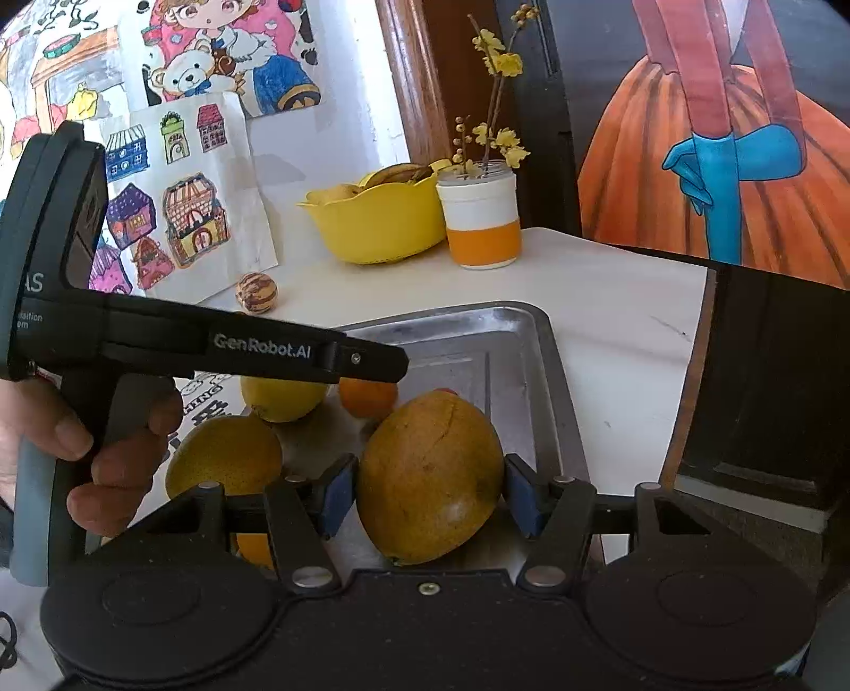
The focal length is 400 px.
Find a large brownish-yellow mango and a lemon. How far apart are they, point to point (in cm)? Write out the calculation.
Large brownish-yellow mango: at (429, 481), depth ≈ 11.2 cm
Lemon: at (279, 402), depth ≈ 22.2 cm
Offset in the image plane ≈ 8.9 cm
Depth offset = 22.2 - 11.2 = 11.0 cm
Straight-line distance = √(offset in the image plane² + depth offset²) = √(8.9² + 11.0²) = 14.1 cm
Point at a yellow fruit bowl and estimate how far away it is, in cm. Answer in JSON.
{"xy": [391, 221], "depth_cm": 42.0}
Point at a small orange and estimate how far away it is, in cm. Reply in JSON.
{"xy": [364, 399], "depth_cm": 22.2}
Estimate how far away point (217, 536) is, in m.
0.065
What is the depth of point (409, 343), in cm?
30.1
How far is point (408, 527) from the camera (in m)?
0.111
